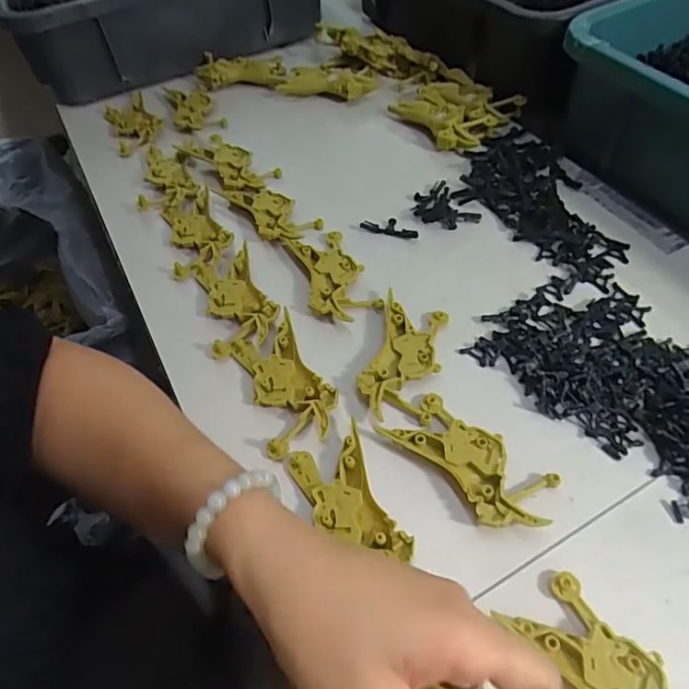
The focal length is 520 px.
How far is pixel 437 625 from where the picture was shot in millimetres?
180

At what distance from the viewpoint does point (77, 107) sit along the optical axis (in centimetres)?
61.0

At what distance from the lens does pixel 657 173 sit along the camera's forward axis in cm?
43.7

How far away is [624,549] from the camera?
0.280 m

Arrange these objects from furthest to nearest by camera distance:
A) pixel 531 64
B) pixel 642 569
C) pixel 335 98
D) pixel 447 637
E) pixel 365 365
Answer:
1. pixel 335 98
2. pixel 531 64
3. pixel 365 365
4. pixel 642 569
5. pixel 447 637

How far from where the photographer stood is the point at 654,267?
0.397 meters

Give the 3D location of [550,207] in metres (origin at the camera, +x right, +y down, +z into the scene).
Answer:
(0.171, -0.114, 0.433)

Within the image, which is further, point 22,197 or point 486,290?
point 22,197

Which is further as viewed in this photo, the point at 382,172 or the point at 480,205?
the point at 382,172

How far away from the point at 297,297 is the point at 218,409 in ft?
0.353

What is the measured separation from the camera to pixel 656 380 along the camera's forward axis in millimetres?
331

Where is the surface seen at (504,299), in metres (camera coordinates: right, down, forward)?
(0.118, -0.033, 0.385)

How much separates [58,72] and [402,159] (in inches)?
15.99

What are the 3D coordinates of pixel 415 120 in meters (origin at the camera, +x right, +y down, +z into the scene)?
(0.072, -0.226, 0.524)

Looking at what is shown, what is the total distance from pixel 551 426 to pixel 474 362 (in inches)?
2.53

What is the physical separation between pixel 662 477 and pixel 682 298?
0.147m

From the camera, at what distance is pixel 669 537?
28.2cm

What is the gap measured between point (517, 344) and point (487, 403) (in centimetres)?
4.8

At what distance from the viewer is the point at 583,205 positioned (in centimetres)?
44.0

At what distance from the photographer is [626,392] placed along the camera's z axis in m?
0.327

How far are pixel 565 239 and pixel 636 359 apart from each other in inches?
4.61

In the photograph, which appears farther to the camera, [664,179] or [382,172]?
[382,172]

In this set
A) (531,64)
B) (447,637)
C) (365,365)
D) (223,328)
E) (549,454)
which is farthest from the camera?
(531,64)
